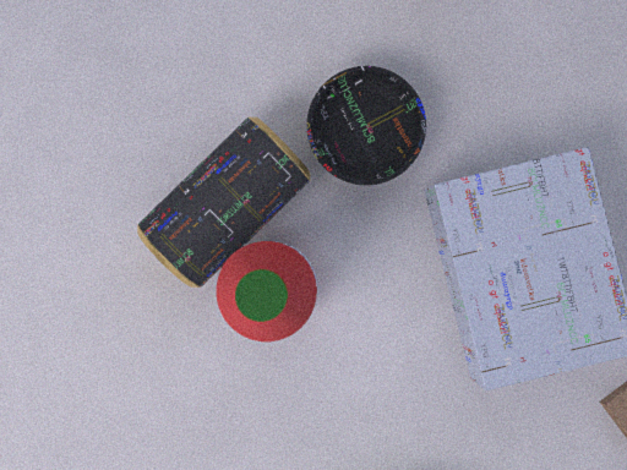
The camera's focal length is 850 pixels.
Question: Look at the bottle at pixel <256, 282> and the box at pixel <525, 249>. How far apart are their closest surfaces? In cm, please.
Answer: 9.8 cm

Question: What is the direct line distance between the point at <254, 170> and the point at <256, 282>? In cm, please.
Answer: 13.3 cm

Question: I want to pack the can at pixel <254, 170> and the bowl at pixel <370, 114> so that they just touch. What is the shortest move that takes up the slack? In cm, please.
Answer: 1.0 cm

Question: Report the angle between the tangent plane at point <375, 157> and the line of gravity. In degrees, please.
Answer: 90°

